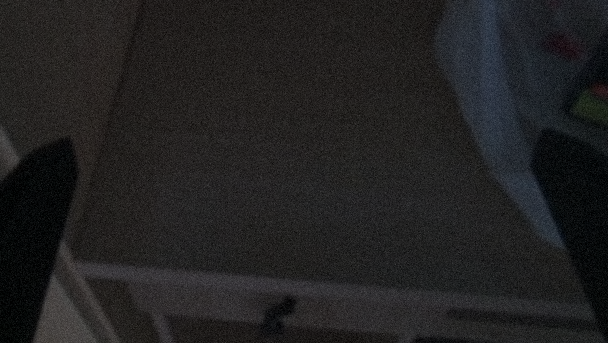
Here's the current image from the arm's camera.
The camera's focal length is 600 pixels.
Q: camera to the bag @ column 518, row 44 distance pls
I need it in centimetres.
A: roughly 61.7 cm
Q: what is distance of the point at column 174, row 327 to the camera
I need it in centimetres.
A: roughly 72.7 cm
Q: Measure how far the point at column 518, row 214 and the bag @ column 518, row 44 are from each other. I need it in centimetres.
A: roughly 19.5 cm
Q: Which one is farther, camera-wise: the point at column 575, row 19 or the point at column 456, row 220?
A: the point at column 575, row 19
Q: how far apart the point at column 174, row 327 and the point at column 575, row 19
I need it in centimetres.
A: roughly 55.6 cm
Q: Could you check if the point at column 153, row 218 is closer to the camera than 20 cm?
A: no
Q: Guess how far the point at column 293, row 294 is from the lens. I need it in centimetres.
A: roughly 49.1 cm
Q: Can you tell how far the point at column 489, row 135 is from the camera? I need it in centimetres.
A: roughly 48.2 cm
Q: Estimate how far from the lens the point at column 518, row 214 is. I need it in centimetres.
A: roughly 51.3 cm
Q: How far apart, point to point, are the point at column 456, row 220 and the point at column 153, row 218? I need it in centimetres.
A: roughly 24.6 cm
